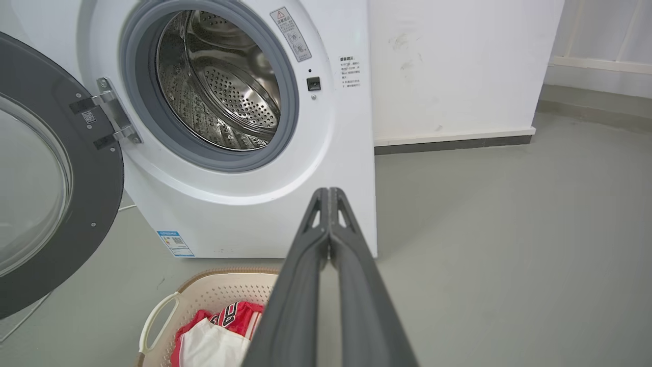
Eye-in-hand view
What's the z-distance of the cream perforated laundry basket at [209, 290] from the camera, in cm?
Approximately 56.1 centimeters.
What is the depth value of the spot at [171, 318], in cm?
Approximately 48.8 centimeters.
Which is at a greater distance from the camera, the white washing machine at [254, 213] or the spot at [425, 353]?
The white washing machine at [254, 213].
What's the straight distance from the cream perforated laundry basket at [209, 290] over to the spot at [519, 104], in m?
Approximately 1.233 meters.
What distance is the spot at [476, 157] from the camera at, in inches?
Approximately 40.1 inches.
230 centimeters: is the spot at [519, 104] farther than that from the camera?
Nope.
